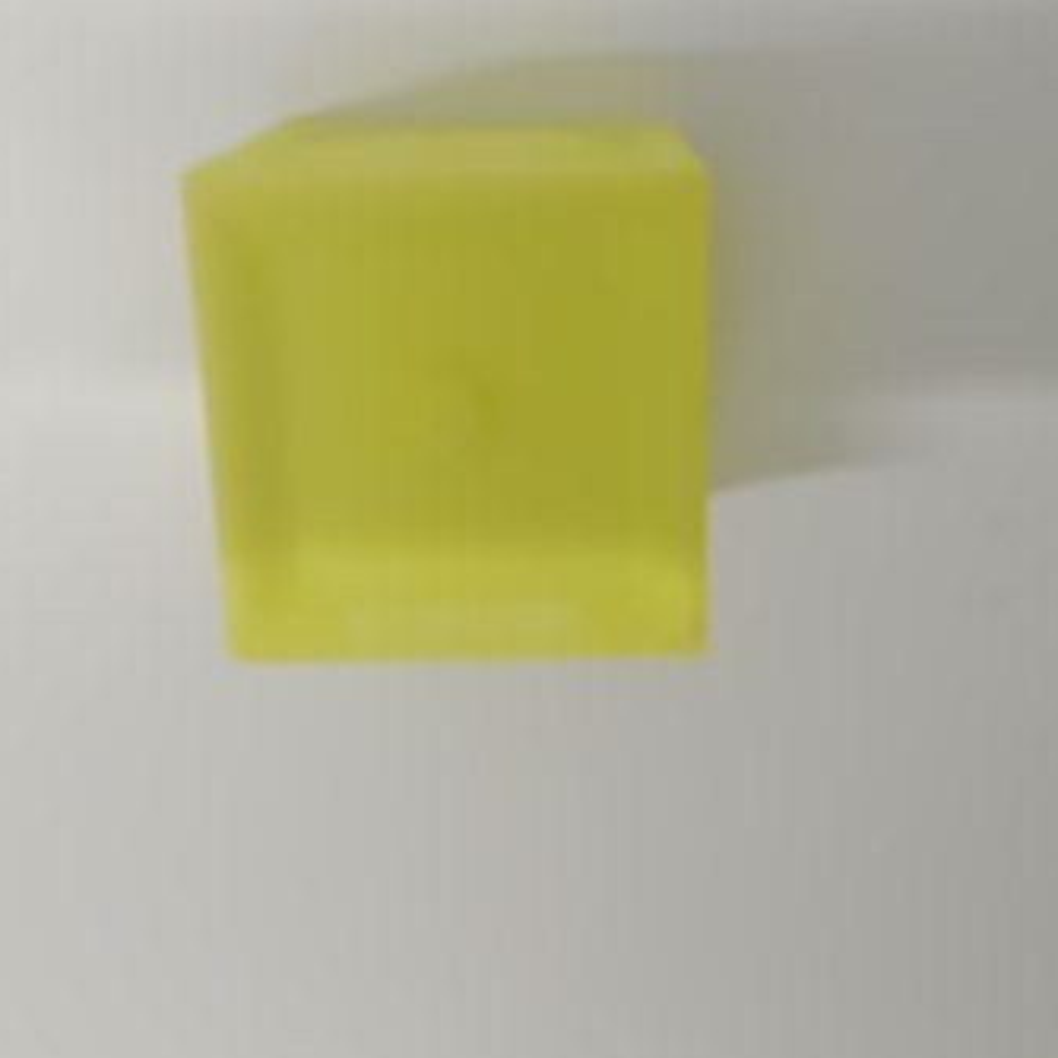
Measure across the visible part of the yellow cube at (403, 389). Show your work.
True size ≈ 5.2 cm
Edge pixels: (207, 389), (704, 389)
Apparent size = 704 − 207 = 497 px
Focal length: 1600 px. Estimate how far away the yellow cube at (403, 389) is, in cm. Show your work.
Distance from the camera = focal length × true size ÷ apparent size = 1600 × 5.2 ÷ 497 = 16.7 cm
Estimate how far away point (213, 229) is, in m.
0.162
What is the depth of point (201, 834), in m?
0.243
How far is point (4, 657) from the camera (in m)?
0.233
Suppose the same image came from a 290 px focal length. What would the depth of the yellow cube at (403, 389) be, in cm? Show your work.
Distance from the camera = focal length × true size ÷ apparent size = 290 × 5.2 ÷ 497 = 3.0 cm
